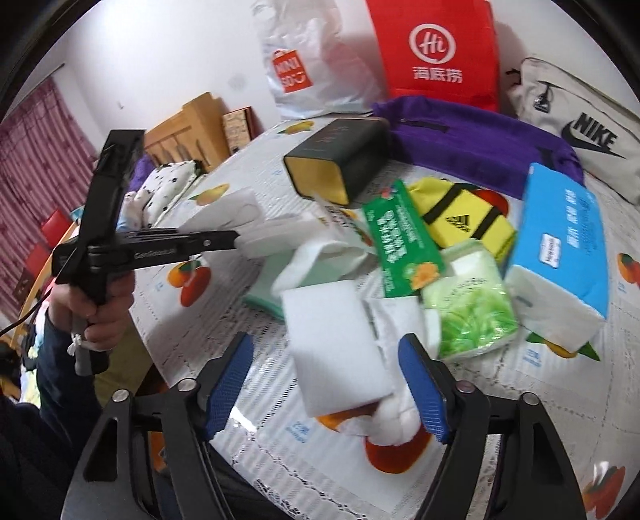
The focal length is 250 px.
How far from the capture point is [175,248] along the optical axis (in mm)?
154

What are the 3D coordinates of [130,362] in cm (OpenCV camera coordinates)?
(-79.9, 37.1, 72.7)

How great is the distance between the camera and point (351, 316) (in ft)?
0.473

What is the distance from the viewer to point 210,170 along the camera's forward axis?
1.029m

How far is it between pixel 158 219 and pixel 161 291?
0.967 meters

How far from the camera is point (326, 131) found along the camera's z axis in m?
0.264

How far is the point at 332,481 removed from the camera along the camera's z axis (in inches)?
4.51

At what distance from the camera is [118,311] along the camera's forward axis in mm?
158

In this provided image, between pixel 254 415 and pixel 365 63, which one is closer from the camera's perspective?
pixel 254 415

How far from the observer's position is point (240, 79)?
0.639 m

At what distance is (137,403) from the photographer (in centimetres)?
6.1

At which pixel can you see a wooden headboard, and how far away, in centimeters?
(187,124), 82.1 centimeters

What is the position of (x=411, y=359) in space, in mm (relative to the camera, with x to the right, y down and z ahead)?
(37, 37, 97)

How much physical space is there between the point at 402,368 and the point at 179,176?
4.386ft

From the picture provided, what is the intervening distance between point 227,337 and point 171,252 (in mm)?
90

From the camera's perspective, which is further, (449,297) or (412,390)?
(449,297)

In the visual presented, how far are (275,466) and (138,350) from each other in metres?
0.976

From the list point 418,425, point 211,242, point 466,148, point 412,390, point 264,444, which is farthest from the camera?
point 466,148
